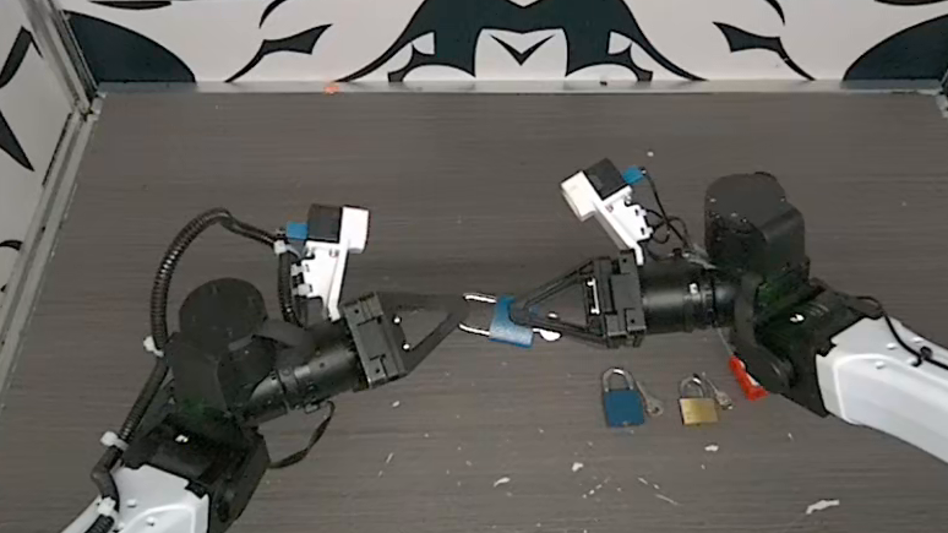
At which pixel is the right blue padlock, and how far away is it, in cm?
(622, 409), 95.7 cm
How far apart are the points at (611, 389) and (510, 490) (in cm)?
15.0
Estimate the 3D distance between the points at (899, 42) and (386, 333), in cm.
87.1
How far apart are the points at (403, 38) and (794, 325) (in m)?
0.73
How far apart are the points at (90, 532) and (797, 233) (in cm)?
49.1
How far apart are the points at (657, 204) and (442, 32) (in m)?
0.56
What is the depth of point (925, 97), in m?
1.27
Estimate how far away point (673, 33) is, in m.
1.24
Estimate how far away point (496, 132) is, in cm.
123.7
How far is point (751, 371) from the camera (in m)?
0.67
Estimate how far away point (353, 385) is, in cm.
69.6
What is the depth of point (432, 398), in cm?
96.5
